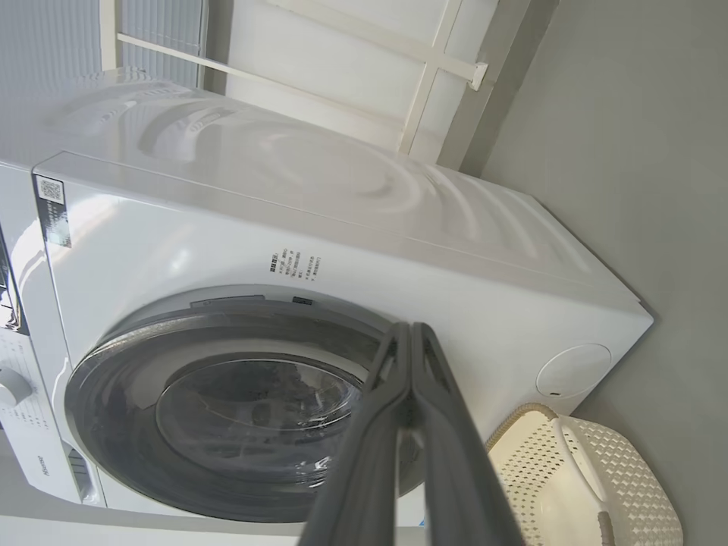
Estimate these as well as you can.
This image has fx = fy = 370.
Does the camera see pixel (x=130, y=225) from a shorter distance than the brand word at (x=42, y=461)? Yes
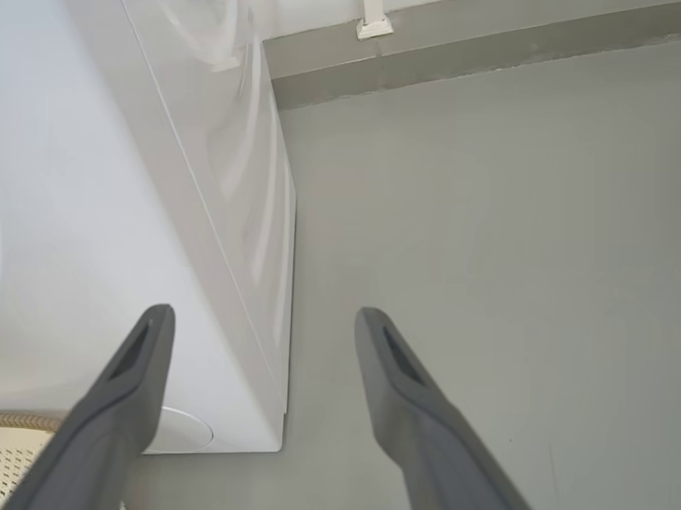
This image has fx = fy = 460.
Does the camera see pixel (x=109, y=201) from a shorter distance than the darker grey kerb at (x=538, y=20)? Yes
